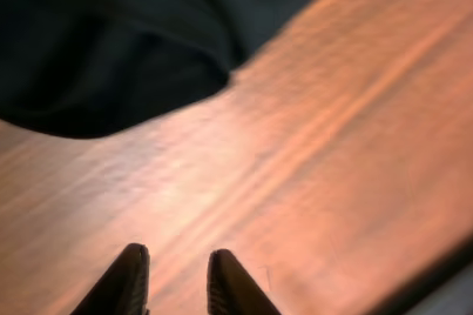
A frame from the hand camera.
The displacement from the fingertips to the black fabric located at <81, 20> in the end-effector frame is 36 mm left, 46 mm up and 74 mm forward.
